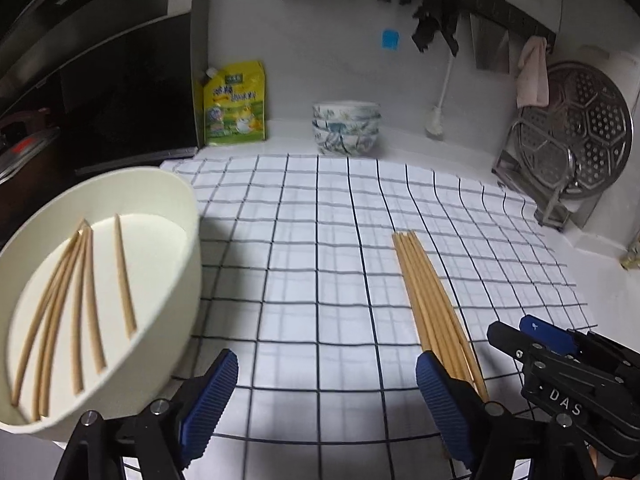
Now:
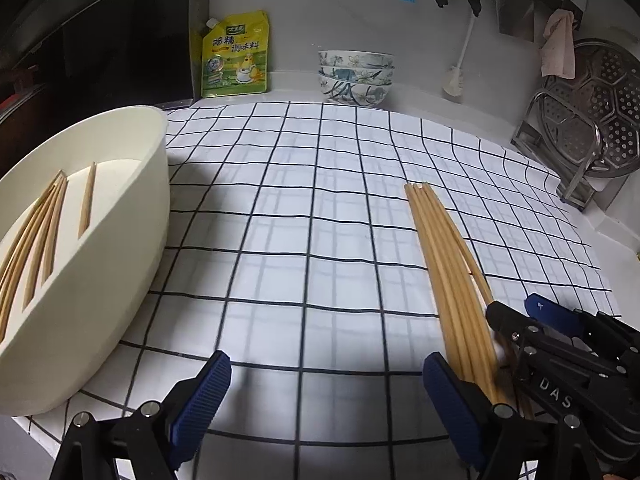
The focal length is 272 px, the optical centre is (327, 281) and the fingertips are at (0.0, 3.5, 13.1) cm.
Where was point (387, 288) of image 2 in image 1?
[380, 326]
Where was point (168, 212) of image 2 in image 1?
[200, 269]
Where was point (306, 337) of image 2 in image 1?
[320, 367]
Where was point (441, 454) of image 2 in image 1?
[428, 448]
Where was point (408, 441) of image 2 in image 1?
[402, 439]
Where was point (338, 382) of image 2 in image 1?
[346, 399]
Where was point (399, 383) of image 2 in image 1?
[392, 397]
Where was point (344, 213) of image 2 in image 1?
[343, 264]
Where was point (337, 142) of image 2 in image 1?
[333, 196]
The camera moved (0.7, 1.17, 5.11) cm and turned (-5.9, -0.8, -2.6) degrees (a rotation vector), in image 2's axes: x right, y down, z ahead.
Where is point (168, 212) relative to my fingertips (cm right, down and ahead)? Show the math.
Same point in image 1: (200, 269)
Lens distortion: too large to triangulate
Depth by eye: about 16.0 cm
Right of the camera: about -11.0 cm
Down from the camera: about -4.7 cm
From the fingertips = (right, down, depth) - fingertips = (-11.0, -4.7, 16.0) - (0.0, 3.5, 13.1) = (-11.0, -8.2, 2.9) cm
Between the fingers? no
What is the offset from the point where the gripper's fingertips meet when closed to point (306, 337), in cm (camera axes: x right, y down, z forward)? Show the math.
Same point in image 1: (320, 367)
Lens distortion: small
With the camera's turn undone = (320, 367) rotated by (5.9, 0.8, 2.6) degrees = (321, 337)
Shift in x = 321 - 306 = 15 px
Pixels from centre = 321 - 327 = -6 px
Depth = (focal length * move right - pixels from centre * move ahead) / shift = (272 * 0.7 - (-6) * 5.11) / 15 = (190.4 - (-30.66)) / 15 = 221.06 / 15 = 14.7 cm
Right of the camera = (x - centre x) * depth / focal length = (306 - 327) * 14.7 / 272 = -1.1 cm
Down from the camera = (y - centre y) * depth / focal length = (337 - 281) * 14.7 / 272 = 3.0 cm
From the fingertips = (right, down, depth) - fingertips = (-1.1, 3.0, 14.7) - (0.0, 3.5, 13.1) = (-1.1, -0.5, 1.6) cm
Between the fingers? no
